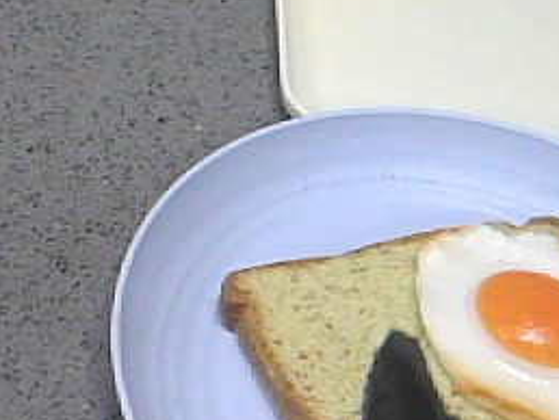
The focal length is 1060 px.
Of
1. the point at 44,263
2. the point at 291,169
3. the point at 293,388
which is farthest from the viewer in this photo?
the point at 291,169

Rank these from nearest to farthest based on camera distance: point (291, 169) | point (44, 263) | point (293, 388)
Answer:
1. point (293, 388)
2. point (44, 263)
3. point (291, 169)

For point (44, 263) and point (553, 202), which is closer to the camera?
point (44, 263)

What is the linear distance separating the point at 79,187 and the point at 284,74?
102 millimetres

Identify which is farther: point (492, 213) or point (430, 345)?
point (492, 213)

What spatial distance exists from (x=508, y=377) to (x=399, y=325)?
1.45 inches

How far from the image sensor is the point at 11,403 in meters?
0.329

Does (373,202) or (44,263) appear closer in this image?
(44,263)

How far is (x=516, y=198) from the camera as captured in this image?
416 millimetres

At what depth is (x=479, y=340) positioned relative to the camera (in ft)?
1.100

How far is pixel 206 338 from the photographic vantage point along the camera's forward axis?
0.351 meters

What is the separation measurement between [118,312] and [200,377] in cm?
3.8

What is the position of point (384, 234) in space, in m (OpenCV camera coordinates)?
(0.039, 0.009, 0.403)

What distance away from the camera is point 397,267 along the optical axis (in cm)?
36.3

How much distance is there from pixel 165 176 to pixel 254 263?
5.9 centimetres

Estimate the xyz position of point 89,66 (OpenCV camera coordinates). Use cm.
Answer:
(-8.2, -6.3, 45.7)

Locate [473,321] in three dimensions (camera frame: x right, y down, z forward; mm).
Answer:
(60, 35, 340)

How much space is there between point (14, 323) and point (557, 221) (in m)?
0.194

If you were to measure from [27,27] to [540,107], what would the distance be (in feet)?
0.750

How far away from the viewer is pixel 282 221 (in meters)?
0.394

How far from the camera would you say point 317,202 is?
0.403 meters

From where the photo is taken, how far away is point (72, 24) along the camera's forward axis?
476 mm

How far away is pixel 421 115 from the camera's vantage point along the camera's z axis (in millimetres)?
414
